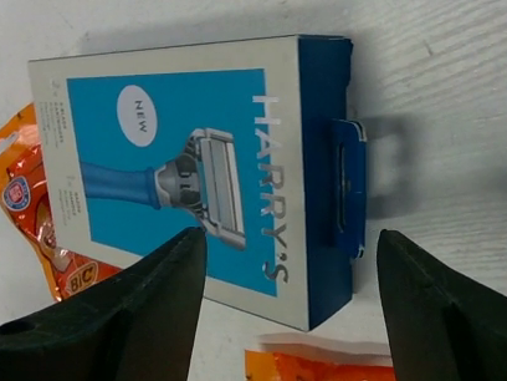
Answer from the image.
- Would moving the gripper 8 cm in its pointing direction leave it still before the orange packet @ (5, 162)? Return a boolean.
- True
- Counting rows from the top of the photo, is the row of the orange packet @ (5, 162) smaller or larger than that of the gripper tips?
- Smaller
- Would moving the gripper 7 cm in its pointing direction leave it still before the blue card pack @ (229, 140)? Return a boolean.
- False
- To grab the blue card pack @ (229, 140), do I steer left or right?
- Left
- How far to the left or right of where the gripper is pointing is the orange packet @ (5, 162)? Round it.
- 8 in to the left
